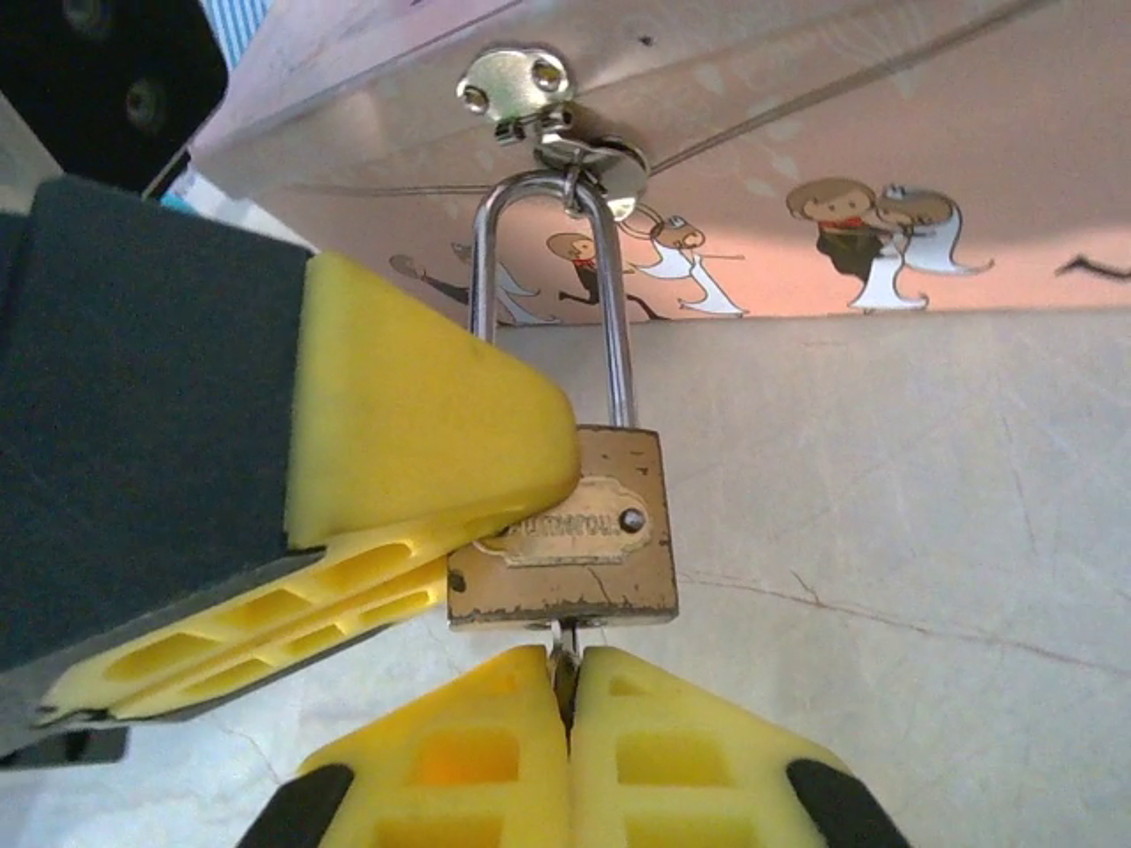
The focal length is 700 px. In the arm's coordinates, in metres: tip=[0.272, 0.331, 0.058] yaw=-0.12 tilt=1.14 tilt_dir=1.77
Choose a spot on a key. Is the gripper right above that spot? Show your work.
Key: pixel (564, 651)
Where the gripper would land: (568, 688)
Offset right in the picture ≈ 0.004 m
Offset up in the picture ≈ 0.003 m
Picture right, in the arm's axes = (cos(yaw), sin(yaw)) = (cos(-0.12), sin(-0.12)) = (0.993, -0.120)
Picture up, in the arm's axes = (-sin(yaw), cos(yaw)) = (0.120, 0.993)
Move = offset right · picture right + offset up · picture up = 0.004 · (0.993, -0.120) + 0.003 · (0.120, 0.993) = (0.004, 0.002) m
Target = tip + move = (0.272, 0.331) + (0.004, 0.002) = (0.276, 0.333) m
Distance to move = √(0.004² + 0.002²) = 0.004 m
Lined up (within 0.02 m)? 0.004 < 0.02, so yes
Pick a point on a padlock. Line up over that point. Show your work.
Padlock: pixel (564, 530)
Where the gripper would land: (568, 688)
Offset right in the picture ≈ 0.009 m
Offset up in the picture ≈ 0.015 m
Picture right, in the arm's axes = (cos(yaw), sin(yaw)) = (cos(-0.12), sin(-0.12)) = (0.993, -0.120)
Picture up, in the arm's axes = (-sin(yaw), cos(yaw)) = (0.120, 0.993)
Move = offset right · picture right + offset up · picture up = 0.009 · (0.993, -0.120) + 0.015 · (0.120, 0.993) = (0.011, 0.014) m
Target = tip + move = (0.272, 0.331) + (0.011, 0.014) = (0.283, 0.345) m
Distance to move = √(0.011² + 0.014²) = 0.018 m
Lined up to begin with (within 0.02 m)? 0.018 < 0.02, so yes
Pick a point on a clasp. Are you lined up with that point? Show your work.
Clasp: pixel (531, 85)
Where the gripper would land: (568, 688)
Offset right in the picture ≈ 0.015 m (as if seen from straight overhead; perspective puts the point's pixel left of the landing spot)
Offset up in the picture ≈ 0.084 m
Picture right, in the arm's axes = (cos(yaw), sin(yaw)) = (cos(-0.12), sin(-0.12)) = (0.993, -0.120)
Picture up, in the arm's axes = (-sin(yaw), cos(yaw)) = (0.120, 0.993)
Move = offset right · picture right + offset up · picture up = 0.015 · (0.993, -0.120) + 0.084 · (0.120, 0.993) = (0.025, 0.082) m
Target = tip + move = (0.272, 0.331) + (0.025, 0.082) = (0.297, 0.413) m
Distance to move = √(0.025² + 0.082²) = 0.086 m
Lined up (within 0.02 m)? 0.086 ≥ 0.02, so no
